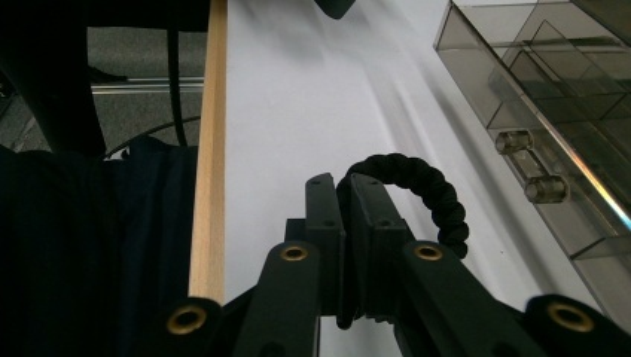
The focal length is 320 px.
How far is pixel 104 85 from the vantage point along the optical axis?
1145mm

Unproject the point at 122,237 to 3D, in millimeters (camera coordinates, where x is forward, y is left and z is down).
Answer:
(224, 134, 41)

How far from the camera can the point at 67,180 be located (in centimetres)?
23.3

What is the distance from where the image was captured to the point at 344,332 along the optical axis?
13.0cm

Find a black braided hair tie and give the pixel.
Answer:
[427, 195]

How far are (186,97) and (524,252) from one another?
1194mm

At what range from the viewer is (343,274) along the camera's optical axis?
0.251ft

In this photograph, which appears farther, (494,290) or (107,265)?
(107,265)

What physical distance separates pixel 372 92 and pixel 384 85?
14 millimetres

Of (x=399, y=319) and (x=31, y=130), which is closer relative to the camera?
(x=399, y=319)

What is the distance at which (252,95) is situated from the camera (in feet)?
0.701

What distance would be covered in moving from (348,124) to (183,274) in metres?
0.146

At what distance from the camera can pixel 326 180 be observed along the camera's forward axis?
102mm

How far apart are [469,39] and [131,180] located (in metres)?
0.250

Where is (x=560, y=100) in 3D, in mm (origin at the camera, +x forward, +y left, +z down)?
(188, -144, -46)

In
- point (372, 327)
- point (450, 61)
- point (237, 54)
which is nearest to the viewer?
point (372, 327)

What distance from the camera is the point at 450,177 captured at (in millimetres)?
186

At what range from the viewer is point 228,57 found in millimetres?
239
